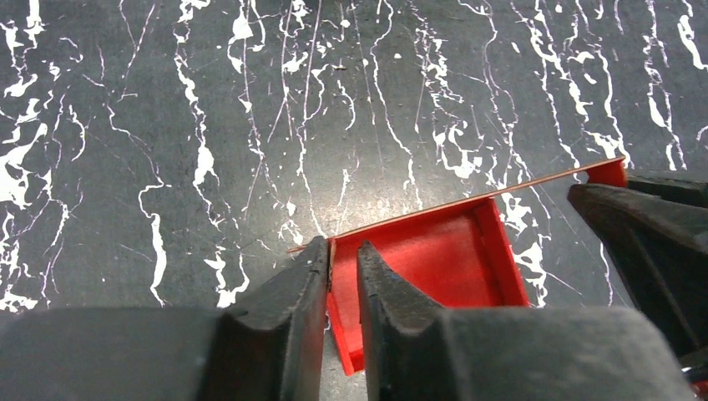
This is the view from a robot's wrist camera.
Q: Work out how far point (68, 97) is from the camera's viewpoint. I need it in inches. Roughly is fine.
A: 10in
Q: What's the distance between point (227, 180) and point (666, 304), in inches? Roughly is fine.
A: 10in
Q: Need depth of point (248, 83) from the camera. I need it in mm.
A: 266mm
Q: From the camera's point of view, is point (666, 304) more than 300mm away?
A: no
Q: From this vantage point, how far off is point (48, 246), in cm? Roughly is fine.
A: 23cm
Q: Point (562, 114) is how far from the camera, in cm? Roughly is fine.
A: 29cm
